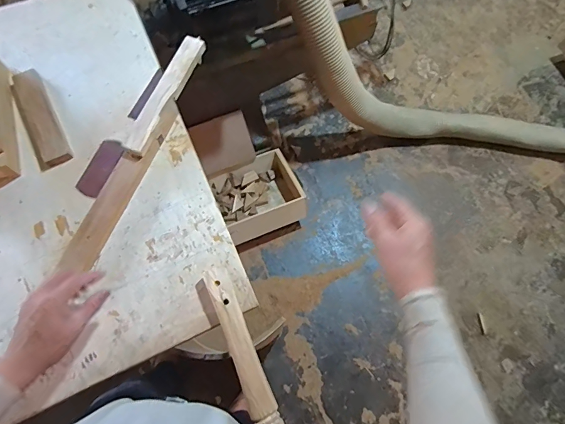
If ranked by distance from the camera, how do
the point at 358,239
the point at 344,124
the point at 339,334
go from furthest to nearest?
1. the point at 344,124
2. the point at 358,239
3. the point at 339,334

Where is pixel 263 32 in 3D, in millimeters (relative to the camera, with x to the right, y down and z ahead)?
(-62, -602, 1274)

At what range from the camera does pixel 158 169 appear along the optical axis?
739mm

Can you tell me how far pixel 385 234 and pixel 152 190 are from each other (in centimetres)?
44.6

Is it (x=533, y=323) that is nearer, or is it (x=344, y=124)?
(x=533, y=323)

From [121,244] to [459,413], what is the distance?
585 mm

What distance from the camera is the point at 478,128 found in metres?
1.83

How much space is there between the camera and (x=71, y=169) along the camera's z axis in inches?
29.17

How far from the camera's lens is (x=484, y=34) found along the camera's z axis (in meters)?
2.17

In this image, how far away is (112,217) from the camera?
69.9 centimetres

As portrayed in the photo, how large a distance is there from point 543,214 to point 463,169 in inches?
16.86

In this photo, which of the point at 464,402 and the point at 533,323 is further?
the point at 533,323

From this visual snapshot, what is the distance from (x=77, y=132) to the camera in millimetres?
763

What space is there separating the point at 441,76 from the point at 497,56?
1.284ft

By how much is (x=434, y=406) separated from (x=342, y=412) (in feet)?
3.89

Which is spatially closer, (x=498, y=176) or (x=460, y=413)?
(x=460, y=413)

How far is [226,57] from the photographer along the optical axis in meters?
1.28

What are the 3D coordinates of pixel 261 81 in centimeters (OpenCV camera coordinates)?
(-7.9, -50.5, 147.0)

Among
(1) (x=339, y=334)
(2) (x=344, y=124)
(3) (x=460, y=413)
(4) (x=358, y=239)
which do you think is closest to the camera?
(3) (x=460, y=413)

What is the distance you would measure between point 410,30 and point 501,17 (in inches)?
24.17

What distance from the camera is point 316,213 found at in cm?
173.0

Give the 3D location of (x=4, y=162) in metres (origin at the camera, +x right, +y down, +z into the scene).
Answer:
(-0.504, -0.090, 0.706)

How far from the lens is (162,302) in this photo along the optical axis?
2.171ft
